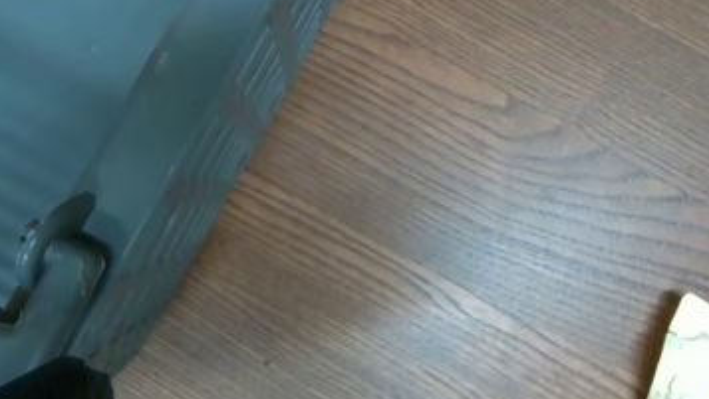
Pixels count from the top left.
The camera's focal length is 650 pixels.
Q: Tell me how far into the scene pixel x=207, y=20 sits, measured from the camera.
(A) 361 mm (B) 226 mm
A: B
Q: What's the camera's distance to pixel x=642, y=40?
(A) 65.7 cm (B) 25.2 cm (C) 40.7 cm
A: C
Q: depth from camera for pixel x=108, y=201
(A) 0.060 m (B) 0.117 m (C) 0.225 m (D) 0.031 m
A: C
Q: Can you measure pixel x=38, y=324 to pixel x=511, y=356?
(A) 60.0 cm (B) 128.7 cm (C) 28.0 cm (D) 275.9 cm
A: C
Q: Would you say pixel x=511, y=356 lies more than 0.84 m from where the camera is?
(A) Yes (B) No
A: B
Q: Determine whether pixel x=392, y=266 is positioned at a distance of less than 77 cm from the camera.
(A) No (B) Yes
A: B
